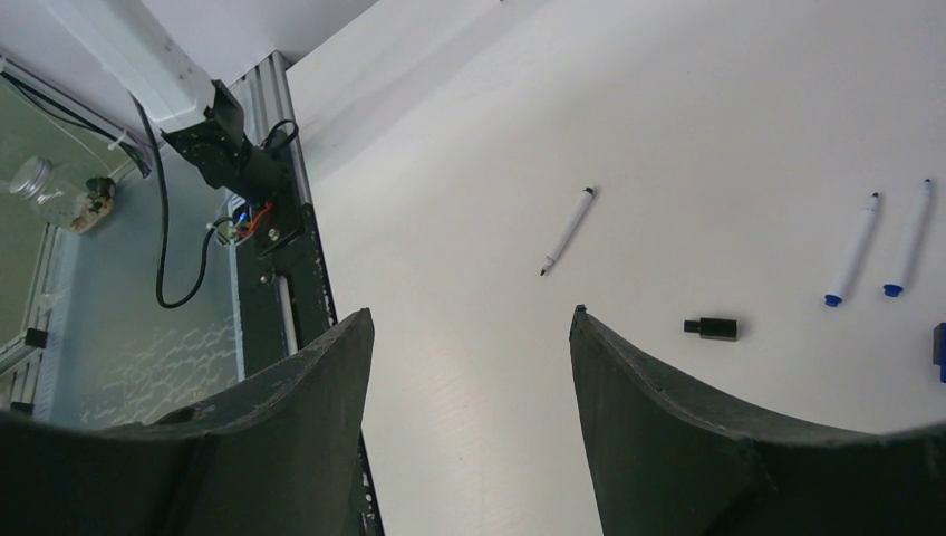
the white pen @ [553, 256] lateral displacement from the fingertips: 67mm to the right
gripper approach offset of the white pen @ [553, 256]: 184mm
